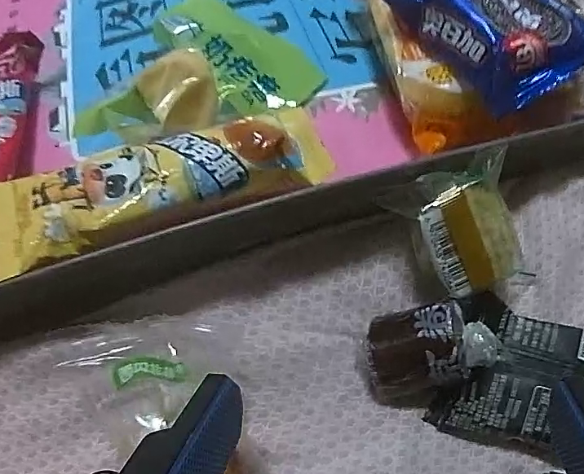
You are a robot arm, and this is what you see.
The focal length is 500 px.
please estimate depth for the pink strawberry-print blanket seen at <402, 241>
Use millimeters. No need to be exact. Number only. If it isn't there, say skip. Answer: skip
blue cookie pack visible? (yes/no) Answer: yes
Can you see a brown candy? (yes/no) Answer: yes
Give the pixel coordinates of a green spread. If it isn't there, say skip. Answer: skip
Using depth, how far is the shallow grey tray seen at <280, 226> from the spot at pixel <17, 63> in millimeters? No need to be exact. Number only. If it isn't there, say skip. Answer: 133
Locate a yellow cake packet and estimate the distance from the camera (millimeters). If it isn't there, say skip. Answer: <468, 234>, 153 mm
Could you estimate how far the spot at pixel <543, 313> is from the camera in millimeters? No need to be exact. Number only. Answer: 167
How far back from the lens is the spot at pixel <471, 6> in millimeters? No need to be exact. Number only. Answer: 160
